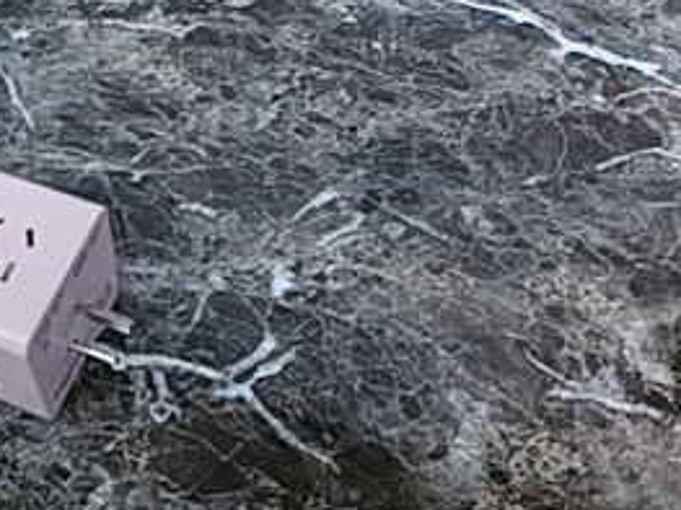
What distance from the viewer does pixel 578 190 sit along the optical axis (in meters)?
0.390

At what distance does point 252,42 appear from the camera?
414 millimetres

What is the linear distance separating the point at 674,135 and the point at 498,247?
12.5 cm

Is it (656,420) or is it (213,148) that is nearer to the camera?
(656,420)

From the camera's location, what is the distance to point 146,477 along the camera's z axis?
0.294 metres

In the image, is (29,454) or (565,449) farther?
(565,449)

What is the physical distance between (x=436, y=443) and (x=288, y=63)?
19.3 cm

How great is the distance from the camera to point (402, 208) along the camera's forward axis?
372 mm

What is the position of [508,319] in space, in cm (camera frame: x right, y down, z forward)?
(6.7, 2.6, 34.9)

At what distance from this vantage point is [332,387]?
32.3 cm

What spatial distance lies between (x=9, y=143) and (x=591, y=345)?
259mm

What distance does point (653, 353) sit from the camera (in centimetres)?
34.9

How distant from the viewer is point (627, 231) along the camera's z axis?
0.381 metres

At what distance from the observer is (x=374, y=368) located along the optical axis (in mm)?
329

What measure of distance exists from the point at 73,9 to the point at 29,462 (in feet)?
0.767

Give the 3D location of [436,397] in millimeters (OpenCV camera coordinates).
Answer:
(36, 52, 326)

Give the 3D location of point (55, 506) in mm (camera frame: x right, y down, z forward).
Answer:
(-94, 86, 283)

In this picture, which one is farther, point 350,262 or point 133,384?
point 350,262

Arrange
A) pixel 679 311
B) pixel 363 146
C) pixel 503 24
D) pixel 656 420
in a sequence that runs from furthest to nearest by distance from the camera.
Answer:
pixel 503 24 → pixel 363 146 → pixel 679 311 → pixel 656 420

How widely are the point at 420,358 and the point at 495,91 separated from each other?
0.490ft

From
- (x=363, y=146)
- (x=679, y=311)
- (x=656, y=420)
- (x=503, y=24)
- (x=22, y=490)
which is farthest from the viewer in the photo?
(x=503, y=24)

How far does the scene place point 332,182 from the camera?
0.374 m

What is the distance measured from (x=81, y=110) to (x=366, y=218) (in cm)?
13.5
